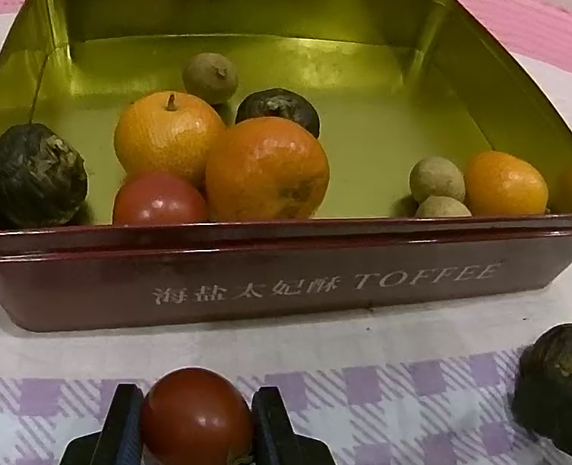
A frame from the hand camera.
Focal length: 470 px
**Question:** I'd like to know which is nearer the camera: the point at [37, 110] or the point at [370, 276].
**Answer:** the point at [370, 276]

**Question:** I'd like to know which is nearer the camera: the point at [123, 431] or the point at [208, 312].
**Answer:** the point at [123, 431]

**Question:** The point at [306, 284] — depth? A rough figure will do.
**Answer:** 0.14 meters

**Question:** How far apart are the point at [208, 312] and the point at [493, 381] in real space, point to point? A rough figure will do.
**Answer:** 0.11 meters

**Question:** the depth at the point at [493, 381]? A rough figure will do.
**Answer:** 0.16 meters

